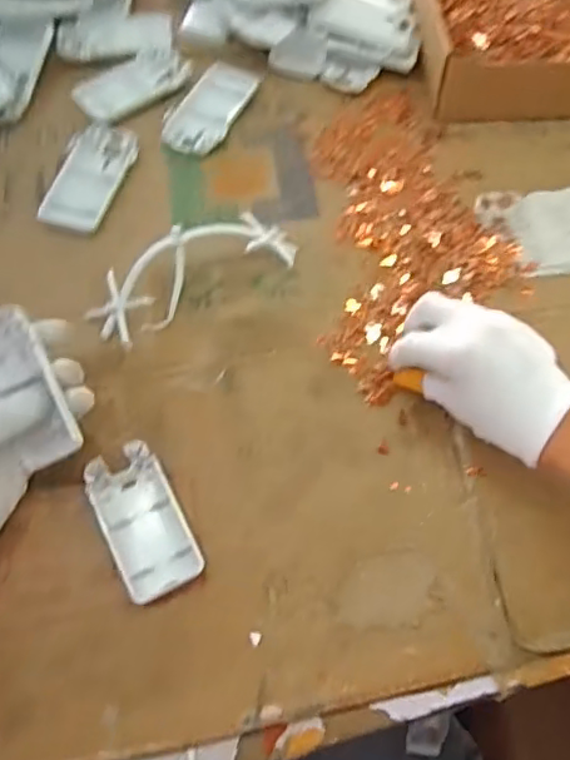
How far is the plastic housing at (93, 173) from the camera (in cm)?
55.2
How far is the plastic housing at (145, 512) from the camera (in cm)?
44.5
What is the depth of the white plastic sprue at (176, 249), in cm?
50.8
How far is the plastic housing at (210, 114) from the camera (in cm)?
59.5
